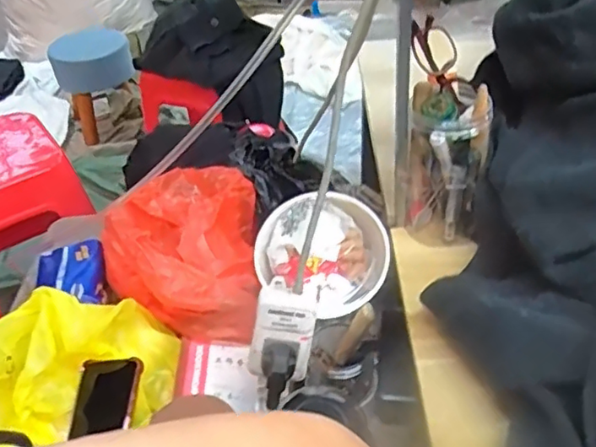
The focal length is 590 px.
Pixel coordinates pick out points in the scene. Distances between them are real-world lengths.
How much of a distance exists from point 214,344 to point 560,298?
40.7cm

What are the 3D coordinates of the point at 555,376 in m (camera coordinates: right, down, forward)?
(0.185, 0.110, 0.427)

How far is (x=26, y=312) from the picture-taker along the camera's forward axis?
69.5 centimetres

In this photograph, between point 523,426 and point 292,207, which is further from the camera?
point 292,207

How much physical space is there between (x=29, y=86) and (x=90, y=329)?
2049 millimetres

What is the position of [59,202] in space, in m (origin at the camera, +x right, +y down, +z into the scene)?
(-0.511, -0.044, 1.268)

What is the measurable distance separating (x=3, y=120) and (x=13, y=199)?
0.296 m

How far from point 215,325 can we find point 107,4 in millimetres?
2195

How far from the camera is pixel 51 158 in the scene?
125.8 cm

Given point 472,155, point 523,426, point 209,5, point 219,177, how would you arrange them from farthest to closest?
point 209,5
point 219,177
point 472,155
point 523,426

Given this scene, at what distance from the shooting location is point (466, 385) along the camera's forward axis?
0.512 metres

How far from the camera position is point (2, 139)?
1313 millimetres

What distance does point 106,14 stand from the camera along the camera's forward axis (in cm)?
255.8

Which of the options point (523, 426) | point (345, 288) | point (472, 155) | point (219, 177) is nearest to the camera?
point (523, 426)

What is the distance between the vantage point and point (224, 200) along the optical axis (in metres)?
0.757

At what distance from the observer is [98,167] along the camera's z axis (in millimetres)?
2047

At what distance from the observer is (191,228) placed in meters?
0.721

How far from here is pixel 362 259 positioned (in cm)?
68.3

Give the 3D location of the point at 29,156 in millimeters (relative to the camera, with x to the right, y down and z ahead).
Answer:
(-578, -145, 1276)

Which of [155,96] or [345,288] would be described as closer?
[345,288]

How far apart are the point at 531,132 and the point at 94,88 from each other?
181.1cm

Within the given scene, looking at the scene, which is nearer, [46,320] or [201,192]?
[46,320]

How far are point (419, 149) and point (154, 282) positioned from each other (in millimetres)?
326
